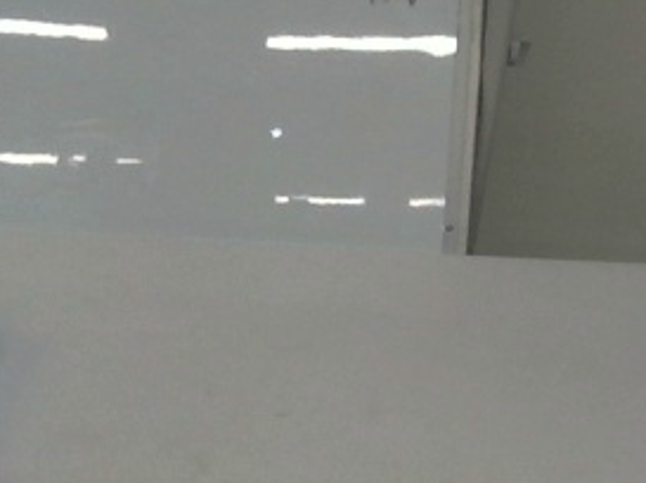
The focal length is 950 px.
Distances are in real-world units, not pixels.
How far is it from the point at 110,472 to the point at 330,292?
0.230m

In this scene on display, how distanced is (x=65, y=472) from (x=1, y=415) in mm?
61

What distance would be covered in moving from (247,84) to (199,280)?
0.523ft

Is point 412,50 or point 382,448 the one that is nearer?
point 382,448

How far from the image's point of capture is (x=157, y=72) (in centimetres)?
71.5

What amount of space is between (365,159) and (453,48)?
0.107 meters

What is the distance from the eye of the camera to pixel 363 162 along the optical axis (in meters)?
0.736

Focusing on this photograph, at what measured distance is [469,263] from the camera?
0.716 meters

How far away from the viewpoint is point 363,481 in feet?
1.657

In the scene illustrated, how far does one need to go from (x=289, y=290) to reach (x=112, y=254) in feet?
0.440

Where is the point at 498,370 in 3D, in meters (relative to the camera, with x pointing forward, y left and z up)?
(0.607, -0.109, -0.083)

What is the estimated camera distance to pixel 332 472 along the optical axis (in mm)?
508

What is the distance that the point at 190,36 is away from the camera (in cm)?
71.5

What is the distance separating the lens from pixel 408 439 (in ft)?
1.767

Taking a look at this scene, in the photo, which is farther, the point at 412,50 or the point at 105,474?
the point at 412,50

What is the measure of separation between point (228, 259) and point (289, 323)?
0.092 metres

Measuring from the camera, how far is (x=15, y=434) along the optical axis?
50.7cm

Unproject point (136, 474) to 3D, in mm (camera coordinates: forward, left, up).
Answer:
(490, 99, -123)

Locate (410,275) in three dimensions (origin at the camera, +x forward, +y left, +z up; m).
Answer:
(0.698, -0.062, -0.026)

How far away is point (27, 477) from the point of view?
479 millimetres
